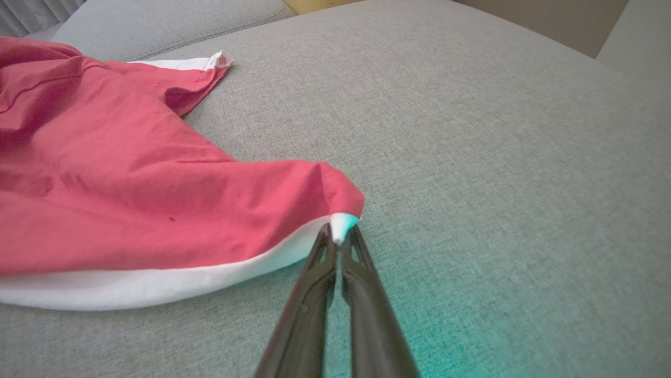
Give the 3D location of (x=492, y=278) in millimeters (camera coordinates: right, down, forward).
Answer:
(67, 29, 110)

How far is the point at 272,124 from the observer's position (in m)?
0.17

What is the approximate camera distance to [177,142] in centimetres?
14.2

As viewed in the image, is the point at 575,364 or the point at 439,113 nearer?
the point at 575,364

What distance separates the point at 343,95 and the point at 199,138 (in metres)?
0.10

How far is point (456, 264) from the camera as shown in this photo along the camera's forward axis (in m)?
0.12

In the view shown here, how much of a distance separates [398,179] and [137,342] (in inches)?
5.66

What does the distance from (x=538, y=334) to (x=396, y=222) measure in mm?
71

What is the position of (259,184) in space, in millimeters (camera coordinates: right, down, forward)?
(-37, -13, 123)

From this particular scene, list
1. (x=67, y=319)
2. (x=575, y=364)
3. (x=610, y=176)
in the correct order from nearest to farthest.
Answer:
(x=575, y=364) < (x=67, y=319) < (x=610, y=176)

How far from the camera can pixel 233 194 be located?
124 mm

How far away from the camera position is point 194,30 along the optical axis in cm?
44.5

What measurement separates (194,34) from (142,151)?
439mm

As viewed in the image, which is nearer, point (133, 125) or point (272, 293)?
point (272, 293)

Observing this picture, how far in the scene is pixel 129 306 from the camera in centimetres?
11.4

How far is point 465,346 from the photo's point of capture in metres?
0.10

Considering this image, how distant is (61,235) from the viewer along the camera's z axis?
12.3 centimetres

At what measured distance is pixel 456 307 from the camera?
4.15 inches

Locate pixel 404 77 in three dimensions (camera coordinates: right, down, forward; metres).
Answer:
(0.053, -0.102, 0.198)

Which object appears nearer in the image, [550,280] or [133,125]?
[550,280]

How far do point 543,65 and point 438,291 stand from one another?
211 millimetres

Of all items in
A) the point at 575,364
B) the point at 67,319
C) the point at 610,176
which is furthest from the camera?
the point at 610,176

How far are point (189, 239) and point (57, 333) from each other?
71 millimetres
